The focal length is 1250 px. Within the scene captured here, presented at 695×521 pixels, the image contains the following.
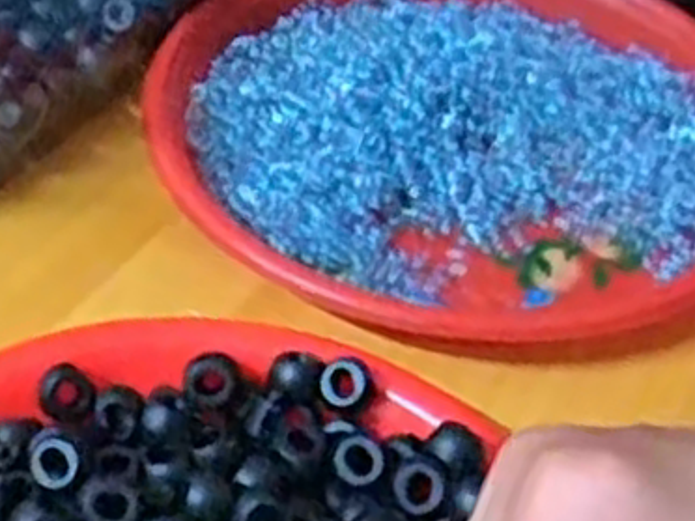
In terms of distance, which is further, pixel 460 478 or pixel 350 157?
pixel 350 157

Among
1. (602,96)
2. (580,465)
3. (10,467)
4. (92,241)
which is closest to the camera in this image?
(580,465)

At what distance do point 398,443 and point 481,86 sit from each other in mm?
189

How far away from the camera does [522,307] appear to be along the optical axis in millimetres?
447

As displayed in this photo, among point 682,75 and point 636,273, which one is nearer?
point 636,273

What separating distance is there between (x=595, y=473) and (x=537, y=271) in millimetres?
258

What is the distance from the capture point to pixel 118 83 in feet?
1.66

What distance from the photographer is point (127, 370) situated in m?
0.39

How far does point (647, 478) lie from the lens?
207 millimetres

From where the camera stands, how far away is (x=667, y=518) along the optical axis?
0.663ft

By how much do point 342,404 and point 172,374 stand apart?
5.6cm

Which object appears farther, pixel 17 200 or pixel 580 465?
pixel 17 200

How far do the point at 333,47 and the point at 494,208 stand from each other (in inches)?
3.96

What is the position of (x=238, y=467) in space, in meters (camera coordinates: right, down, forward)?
(-0.031, 0.059, 0.358)

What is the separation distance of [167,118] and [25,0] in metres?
0.08

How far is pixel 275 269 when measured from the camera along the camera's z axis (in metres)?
0.42

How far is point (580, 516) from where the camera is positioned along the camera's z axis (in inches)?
8.06

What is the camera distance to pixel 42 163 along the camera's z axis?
484 mm

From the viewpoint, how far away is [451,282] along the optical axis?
17.85 inches

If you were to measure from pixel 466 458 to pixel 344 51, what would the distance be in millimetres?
216

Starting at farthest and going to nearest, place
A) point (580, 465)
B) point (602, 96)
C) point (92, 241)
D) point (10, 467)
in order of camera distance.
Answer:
1. point (602, 96)
2. point (92, 241)
3. point (10, 467)
4. point (580, 465)

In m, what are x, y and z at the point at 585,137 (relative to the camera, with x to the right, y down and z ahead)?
(0.095, -0.049, 0.510)

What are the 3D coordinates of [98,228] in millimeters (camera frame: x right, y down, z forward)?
(-94, -12, 469)
